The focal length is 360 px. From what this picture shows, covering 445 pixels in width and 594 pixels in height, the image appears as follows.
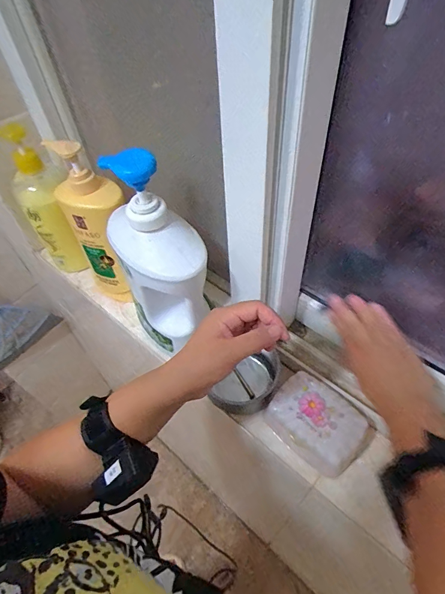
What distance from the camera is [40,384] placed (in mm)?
1211

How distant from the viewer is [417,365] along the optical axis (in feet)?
1.244

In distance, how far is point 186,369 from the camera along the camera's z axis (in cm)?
32.3

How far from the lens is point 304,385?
0.457 metres

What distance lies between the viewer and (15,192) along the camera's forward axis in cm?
54.7

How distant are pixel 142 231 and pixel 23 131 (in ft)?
0.988

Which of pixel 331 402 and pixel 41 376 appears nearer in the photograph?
pixel 331 402

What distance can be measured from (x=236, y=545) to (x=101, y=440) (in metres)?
1.008

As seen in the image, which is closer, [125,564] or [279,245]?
[125,564]

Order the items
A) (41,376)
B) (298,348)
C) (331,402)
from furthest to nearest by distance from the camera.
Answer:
(41,376)
(298,348)
(331,402)

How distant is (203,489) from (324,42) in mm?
1261

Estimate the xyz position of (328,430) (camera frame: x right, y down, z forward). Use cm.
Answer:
(12.3, 15.4, 41.5)

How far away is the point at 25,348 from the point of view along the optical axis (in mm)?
1115

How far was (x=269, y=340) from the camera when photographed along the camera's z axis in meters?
0.316

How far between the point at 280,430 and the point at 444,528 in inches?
7.98

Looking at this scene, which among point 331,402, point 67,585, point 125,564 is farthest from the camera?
point 331,402

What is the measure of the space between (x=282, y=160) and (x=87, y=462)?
1.070 feet

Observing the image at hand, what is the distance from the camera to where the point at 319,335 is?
53.2 centimetres

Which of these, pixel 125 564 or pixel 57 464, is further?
pixel 57 464

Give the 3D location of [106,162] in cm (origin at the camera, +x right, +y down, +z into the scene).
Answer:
(-10.4, -12.0, 32.3)

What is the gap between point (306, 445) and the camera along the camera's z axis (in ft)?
1.367

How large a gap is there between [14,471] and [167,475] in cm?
98.2

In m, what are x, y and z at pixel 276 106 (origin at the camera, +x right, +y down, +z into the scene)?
(0.038, -0.136, 0.257)
